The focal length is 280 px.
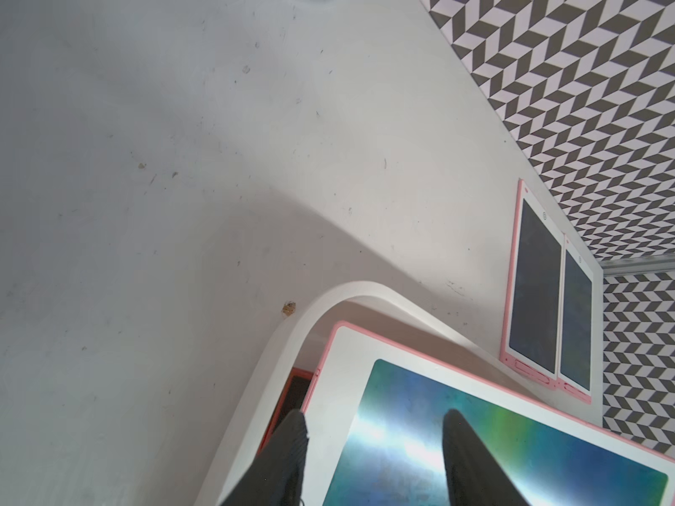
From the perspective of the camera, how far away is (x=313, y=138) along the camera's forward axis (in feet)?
0.814

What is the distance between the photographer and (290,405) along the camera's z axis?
0.181 metres

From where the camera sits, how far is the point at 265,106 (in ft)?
0.740

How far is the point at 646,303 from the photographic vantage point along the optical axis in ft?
2.180

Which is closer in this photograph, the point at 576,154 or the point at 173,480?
the point at 173,480

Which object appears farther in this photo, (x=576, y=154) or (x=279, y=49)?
(x=576, y=154)

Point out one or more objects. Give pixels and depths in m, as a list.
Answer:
- counter (106, 174): 0.161 m

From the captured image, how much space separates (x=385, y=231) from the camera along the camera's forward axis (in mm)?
283

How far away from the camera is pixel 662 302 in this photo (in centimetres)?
64.6

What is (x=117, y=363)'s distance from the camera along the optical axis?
150 millimetres

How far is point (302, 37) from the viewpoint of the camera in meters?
0.254

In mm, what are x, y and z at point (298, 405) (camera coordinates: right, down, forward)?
(-25, 93, 183)

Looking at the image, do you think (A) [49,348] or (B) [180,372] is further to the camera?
(B) [180,372]

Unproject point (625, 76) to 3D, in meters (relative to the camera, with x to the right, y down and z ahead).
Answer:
(0.374, -0.216, 0.359)

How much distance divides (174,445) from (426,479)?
0.141m

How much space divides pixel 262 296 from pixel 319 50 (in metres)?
0.216

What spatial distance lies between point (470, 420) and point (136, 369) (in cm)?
19.0

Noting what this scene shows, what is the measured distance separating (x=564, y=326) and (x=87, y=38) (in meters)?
0.726
